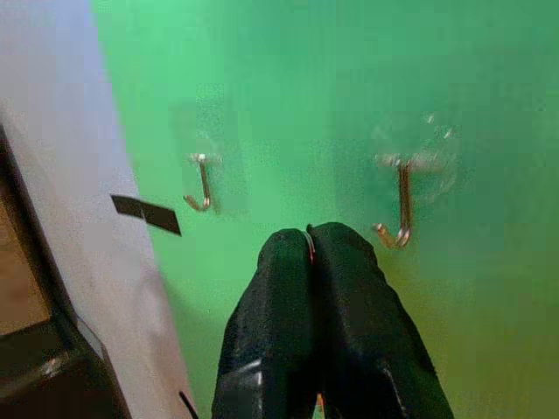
Say how far the surface at <316, 52> is from the surface at <251, 178>.
(A) 6 centimetres (B) 12 centimetres
(A)

Determine whether the surface at <300, 179> is positioned at a distance of less than 20 centimetres from the camera.
(A) Yes (B) No
(A)

How far is the surface at <393, 296> away from the surface at <486, 49>?
(A) 6 centimetres (B) 11 centimetres
(A)

From the camera's point of view, how much farther is the surface at <251, 178> than the surface at <393, 296>?
(A) 3 centimetres (B) 7 centimetres
(B)

Guess how far the surface at <186, 151> is from the lens.
(A) 18 centimetres (B) 11 centimetres (C) 45 centimetres (D) 28 centimetres
(A)

Looking from the camera, how much further away is the surface at <316, 52> than the surface at <486, 49>?
(A) 3 centimetres (B) 6 centimetres
(A)

Estimate the camera's range to the surface at <329, 86>.
(A) 5 centimetres (B) 23 centimetres (C) 11 centimetres (D) 2 centimetres
(C)

